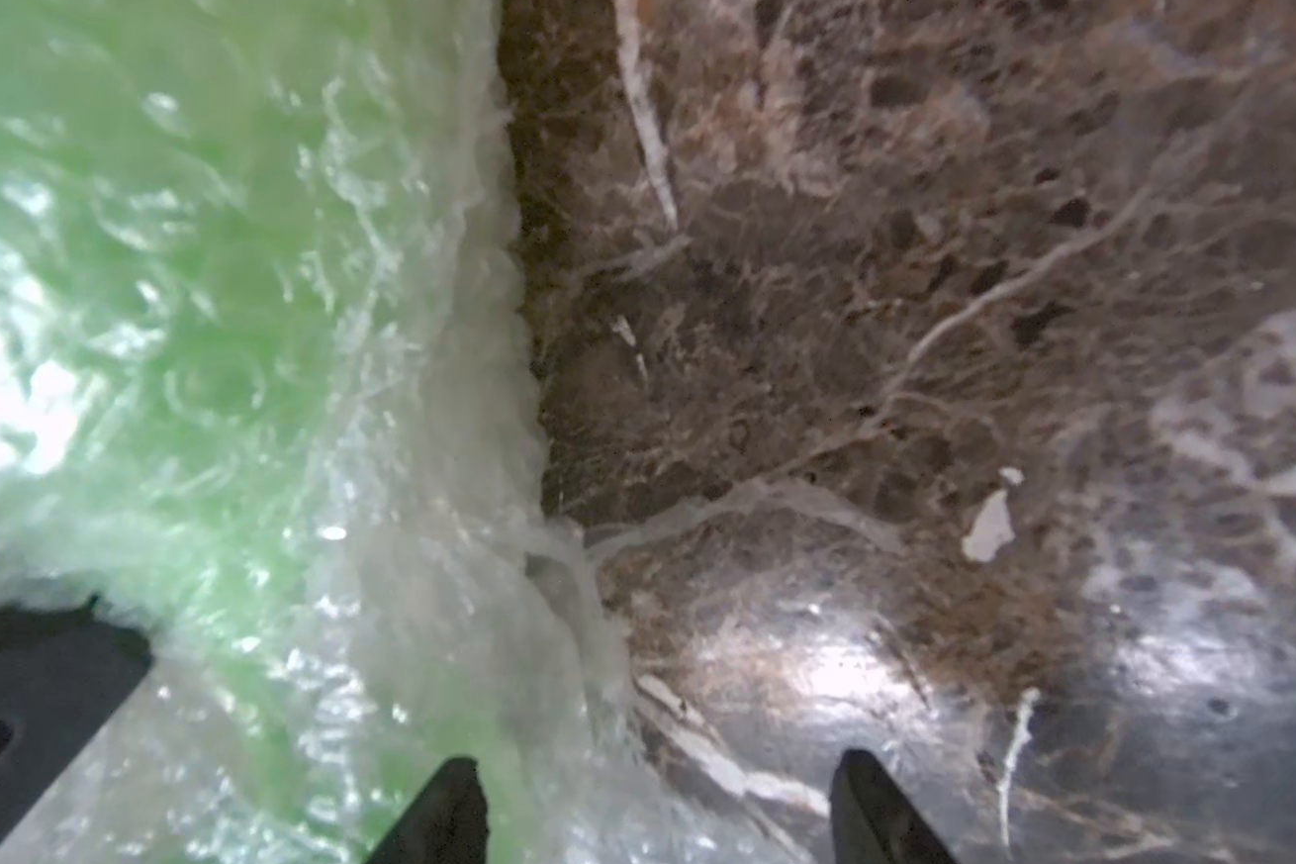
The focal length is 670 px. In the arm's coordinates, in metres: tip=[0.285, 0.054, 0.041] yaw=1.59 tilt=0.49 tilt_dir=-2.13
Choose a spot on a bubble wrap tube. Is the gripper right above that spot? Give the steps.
Bubble wrap tube: at (116, 277)
Where the gripper would land: (730, 670)
Offset right in the image ~ -0.051 m
Offset up in the image ~ 0.067 m
Image right, in the arm's axes = (cos(yaw), sin(yaw)) = (cos(1.59), sin(1.59)) = (-0.019, 1.000)
Image up, in the arm's axes = (-sin(yaw), cos(yaw)) = (-1.000, -0.019)
Move = offset right * image right + offset up * image up = -0.051 * (-0.019, 1.000) + 0.067 * (-1.000, -0.019) = (-0.066, -0.052) m
Target = tip + move = (0.285, 0.054) + (-0.066, -0.052) = (0.219, 0.002) m
Distance to move = sqrt((-0.066)**2 + (-0.052)**2) = 0.084 m
Lined up (within 0.02 m)? 0.084 >= 0.02, so no
